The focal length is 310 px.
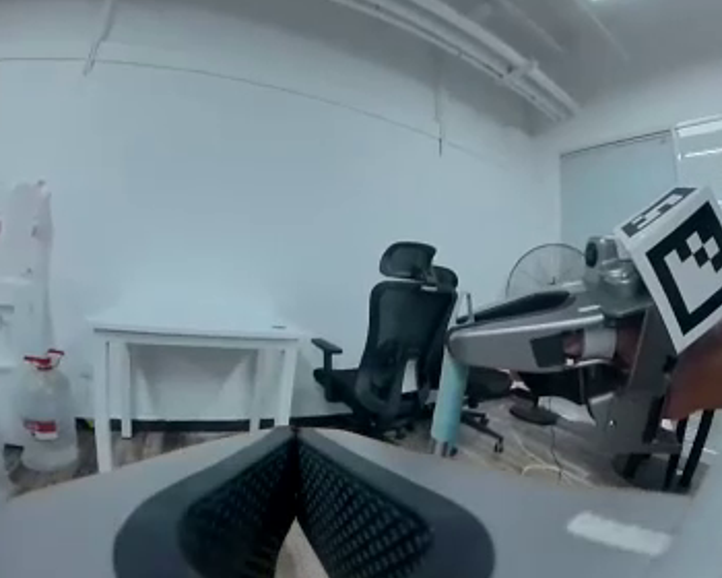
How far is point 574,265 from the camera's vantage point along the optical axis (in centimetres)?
226.3

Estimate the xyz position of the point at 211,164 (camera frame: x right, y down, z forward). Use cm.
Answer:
(-75.4, -66.0, 142.7)

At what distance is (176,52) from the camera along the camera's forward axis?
1.26m

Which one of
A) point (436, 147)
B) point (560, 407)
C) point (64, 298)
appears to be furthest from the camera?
point (560, 407)

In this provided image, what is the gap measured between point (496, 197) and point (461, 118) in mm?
685

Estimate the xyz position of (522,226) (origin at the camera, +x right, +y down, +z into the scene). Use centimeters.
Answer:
(145.7, -54.8, 272.9)

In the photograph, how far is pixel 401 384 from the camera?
140.0 cm

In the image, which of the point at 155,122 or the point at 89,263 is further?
the point at 155,122

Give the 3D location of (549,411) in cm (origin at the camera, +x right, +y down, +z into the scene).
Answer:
(160.7, 100.2, 244.1)

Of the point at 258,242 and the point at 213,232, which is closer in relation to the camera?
the point at 213,232

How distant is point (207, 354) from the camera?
4.874 feet

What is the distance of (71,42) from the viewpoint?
3.101 ft

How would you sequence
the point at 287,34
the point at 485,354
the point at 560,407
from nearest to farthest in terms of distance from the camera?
1. the point at 485,354
2. the point at 287,34
3. the point at 560,407

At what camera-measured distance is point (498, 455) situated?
1.76m

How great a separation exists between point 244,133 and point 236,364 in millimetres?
1274

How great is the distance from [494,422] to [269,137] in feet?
7.99

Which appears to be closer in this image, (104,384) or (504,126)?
(104,384)

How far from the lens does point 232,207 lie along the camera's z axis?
1.50m

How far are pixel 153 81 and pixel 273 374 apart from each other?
1.75 meters

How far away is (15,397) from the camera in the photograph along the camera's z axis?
0.78m

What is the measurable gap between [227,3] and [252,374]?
2.25 metres

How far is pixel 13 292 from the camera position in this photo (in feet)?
2.65

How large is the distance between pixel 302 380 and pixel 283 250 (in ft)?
2.52
